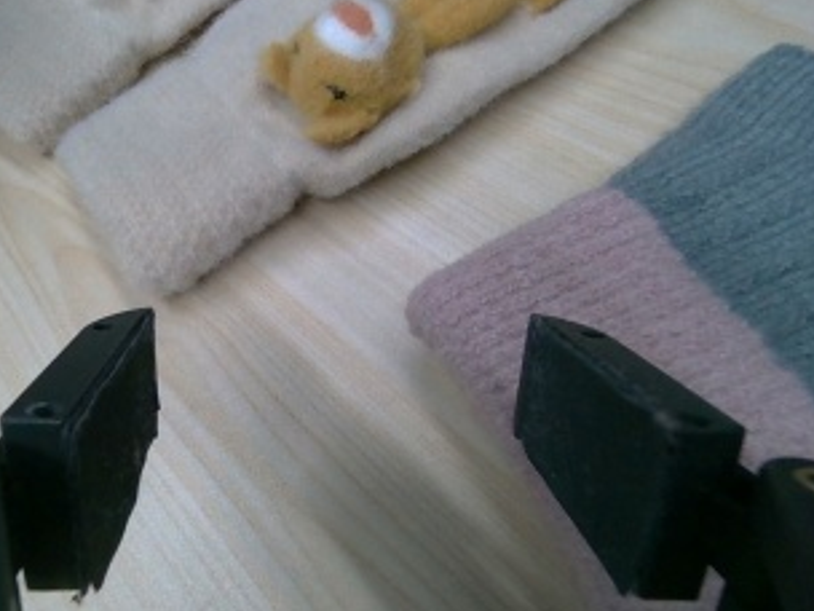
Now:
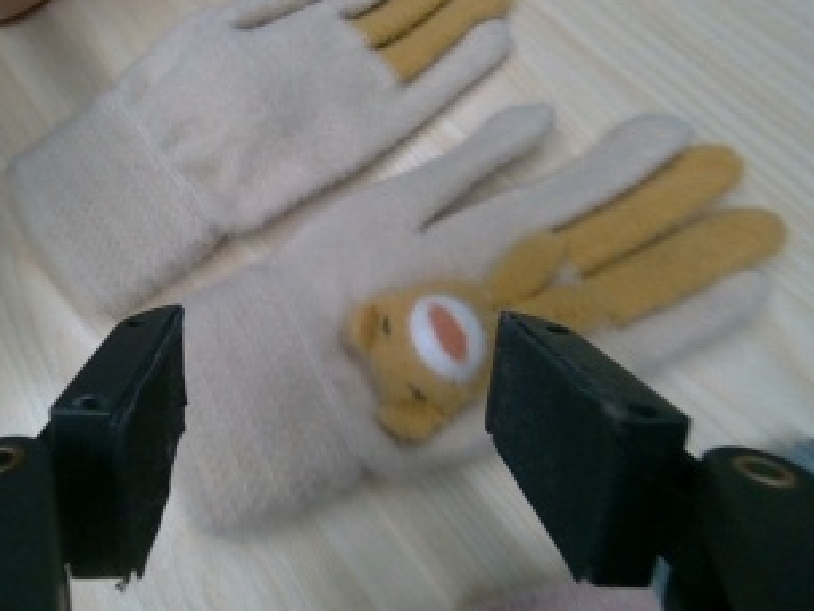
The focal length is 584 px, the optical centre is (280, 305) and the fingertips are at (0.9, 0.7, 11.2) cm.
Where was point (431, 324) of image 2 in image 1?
[334, 14]
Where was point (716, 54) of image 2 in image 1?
out of view
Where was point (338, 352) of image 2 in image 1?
[259, 99]
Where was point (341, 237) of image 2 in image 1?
[252, 14]
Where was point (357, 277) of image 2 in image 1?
[270, 34]
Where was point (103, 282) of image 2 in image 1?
[27, 108]
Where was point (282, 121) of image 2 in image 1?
out of view
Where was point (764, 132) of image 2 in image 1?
out of view
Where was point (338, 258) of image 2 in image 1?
[250, 28]
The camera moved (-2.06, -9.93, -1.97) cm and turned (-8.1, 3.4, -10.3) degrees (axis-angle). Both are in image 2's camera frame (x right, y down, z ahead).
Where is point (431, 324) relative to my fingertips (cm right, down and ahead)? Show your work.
Match in image 1: (334, 14)
Lens distortion: small
Corrected for the turn = (334, 14) rotated by (8.1, -3.4, 10.3) degrees = (365, -82)
Disparity in y = -82 - 324 = -406 px
Pixels from centre = -82 - 305 = -387 px
Depth = (focal length * move down - pixels from centre * move ahead) / disparity = (584 * (-9.93) - (-387) * (-1.97)) / (-406) = (-5799.12 - 762.39) / (-406) = -6561.51 / (-406) = 16.2 cm
Right of the camera = (x - centre x) * depth / focal length = (431 - 280) * 16.2 / 584 = 4.2 cm
Down from the camera = (y - centre y) * depth / focal length = (324 - 305) * 16.2 / 584 = 0.5 cm
Offset = (right, down, depth) - fingertips = (4.2, 0.5, 16.2) - (0.9, 0.7, 11.2) = (3.3, -0.2, 5.0) cm
Is that point where the fingertips would close? no
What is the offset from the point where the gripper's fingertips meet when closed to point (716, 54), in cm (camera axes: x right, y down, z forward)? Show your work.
Match in image 1: out of view, so can't triangulate
Depth by eye ~ 20.8 cm
Right of the camera ~ 15.7 cm
Down from the camera ~ -9.0 cm
Offset = (right, down, depth) - fingertips = (15.7, -9.0, 20.8) - (0.9, 0.7, 11.2) = (14.8, -9.7, 9.6) cm
Is that point where the fingertips would close? no
